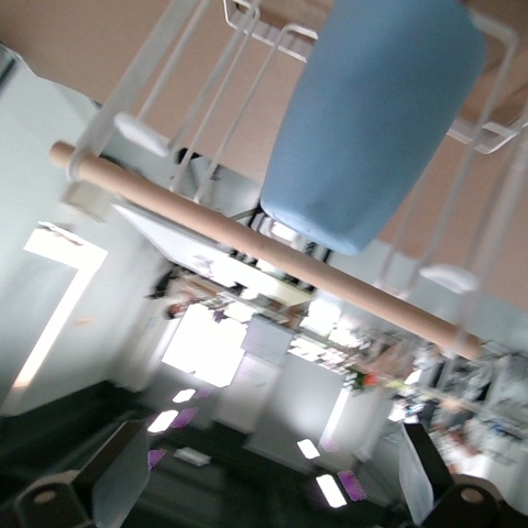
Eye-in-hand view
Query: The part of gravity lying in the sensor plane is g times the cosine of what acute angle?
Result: 8°
